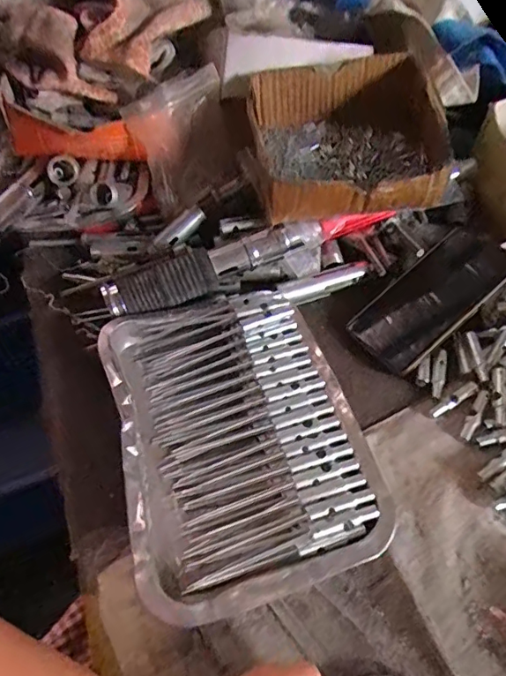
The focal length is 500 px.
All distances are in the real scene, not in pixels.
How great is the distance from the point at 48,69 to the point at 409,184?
0.390 meters

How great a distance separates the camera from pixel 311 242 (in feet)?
1.616

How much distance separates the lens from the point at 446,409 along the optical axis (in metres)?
0.427

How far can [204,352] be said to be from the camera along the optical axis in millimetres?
446

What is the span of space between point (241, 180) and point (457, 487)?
14.35 inches

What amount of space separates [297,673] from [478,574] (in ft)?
0.511

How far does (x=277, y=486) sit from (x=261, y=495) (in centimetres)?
1.3

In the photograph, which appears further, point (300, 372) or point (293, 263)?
point (293, 263)

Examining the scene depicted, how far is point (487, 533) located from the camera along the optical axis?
0.373 metres

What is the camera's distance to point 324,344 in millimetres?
479

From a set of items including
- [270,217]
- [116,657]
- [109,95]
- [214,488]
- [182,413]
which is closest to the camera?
[116,657]

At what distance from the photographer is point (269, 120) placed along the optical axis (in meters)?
0.542

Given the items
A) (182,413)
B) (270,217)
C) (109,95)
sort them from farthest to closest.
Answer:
(109,95) → (270,217) → (182,413)

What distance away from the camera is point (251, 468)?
0.385 meters

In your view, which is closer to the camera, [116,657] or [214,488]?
[116,657]

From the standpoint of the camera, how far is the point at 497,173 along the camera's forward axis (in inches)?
21.86

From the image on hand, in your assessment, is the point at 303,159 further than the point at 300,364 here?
Yes

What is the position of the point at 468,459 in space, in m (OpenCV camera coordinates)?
(0.175, 0.098, 0.406)

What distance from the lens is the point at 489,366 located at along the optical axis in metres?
0.444

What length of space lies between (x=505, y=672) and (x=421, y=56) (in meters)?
0.552

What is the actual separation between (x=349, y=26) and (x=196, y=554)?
557 mm

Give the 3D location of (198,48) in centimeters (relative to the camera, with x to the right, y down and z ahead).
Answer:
(-6.0, -32.0, 55.6)

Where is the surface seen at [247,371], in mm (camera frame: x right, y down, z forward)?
(-5, 28, 430)
